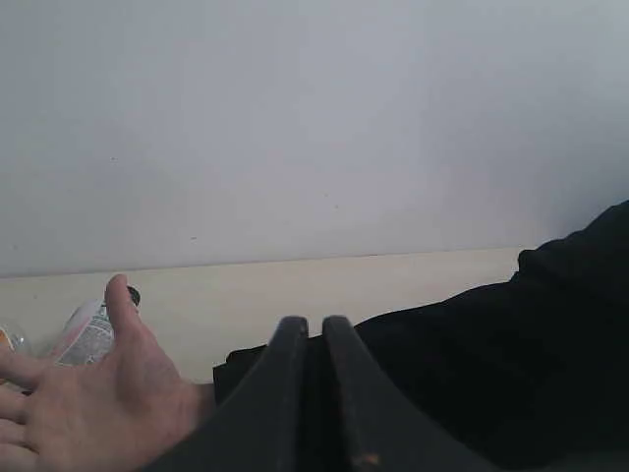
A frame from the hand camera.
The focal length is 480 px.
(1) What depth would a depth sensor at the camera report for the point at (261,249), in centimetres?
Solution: 71.9
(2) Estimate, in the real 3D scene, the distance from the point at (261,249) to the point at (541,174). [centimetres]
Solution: 42.7
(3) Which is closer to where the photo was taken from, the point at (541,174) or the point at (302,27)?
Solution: point at (302,27)
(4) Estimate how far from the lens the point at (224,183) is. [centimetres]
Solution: 67.6
